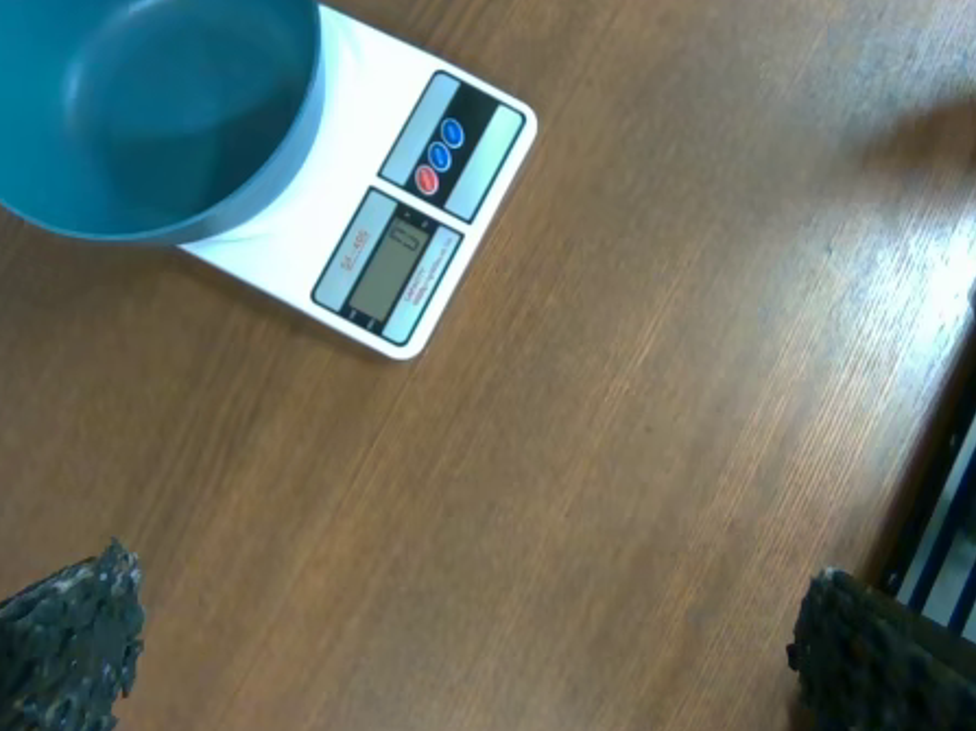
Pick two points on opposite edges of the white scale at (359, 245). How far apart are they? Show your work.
Real span ≈ 15.1 cm
Edge pixels: (298, 308), (431, 57)
Span in pixels = √((431 - 298)² + (308 - 57)²) = 284 px
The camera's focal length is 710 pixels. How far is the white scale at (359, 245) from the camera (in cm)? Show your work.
Depth = focal length × real span / span in pixels = 710 × 15.1 / 284 = 37.8 cm
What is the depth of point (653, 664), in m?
0.352
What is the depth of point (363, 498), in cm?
36.9
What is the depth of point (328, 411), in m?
0.376
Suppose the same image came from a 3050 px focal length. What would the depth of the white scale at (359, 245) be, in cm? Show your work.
Depth = focal length × real span / span in pixels = 3050 × 15.1 / 284 = 162.2 cm
